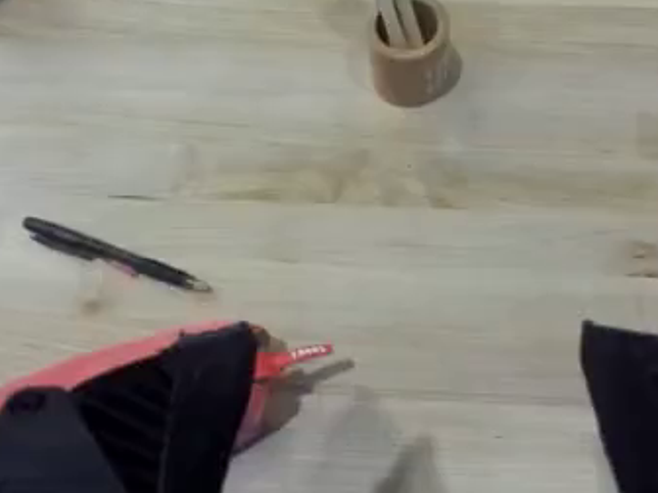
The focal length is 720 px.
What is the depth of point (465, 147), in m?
0.524
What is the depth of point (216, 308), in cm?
48.8
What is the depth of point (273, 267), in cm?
49.6
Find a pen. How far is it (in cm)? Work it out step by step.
Position in the image: (55, 237)
Opposite edges: (24, 226), (210, 288)
Size in the image = √((210 - 24)² + (288 - 226)²) = 196 px
Physical size ≈ 14.2 cm
Depth = focal length × physical size / size in the image = 720 × 14.2 / 196 = 52.2 cm
